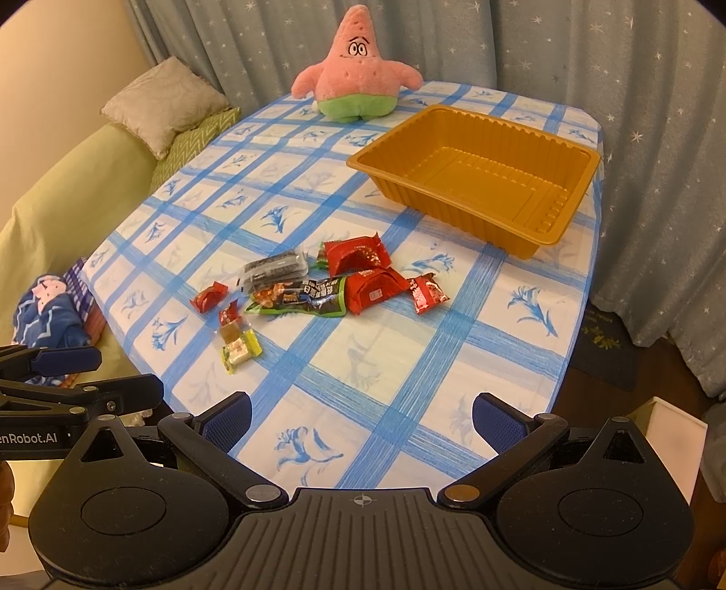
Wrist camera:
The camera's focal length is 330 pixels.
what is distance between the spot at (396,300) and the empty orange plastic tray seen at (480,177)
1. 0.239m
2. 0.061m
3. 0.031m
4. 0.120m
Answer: 1
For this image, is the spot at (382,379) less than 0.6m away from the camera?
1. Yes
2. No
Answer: 1
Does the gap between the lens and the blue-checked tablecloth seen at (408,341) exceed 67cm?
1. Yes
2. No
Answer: 2
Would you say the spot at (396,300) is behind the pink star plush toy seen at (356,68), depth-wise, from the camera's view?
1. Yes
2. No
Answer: 2
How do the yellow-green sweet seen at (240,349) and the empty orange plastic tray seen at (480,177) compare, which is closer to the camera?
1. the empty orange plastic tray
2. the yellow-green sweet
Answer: 2
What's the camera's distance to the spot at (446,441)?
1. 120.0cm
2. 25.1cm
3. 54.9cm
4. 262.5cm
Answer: 2
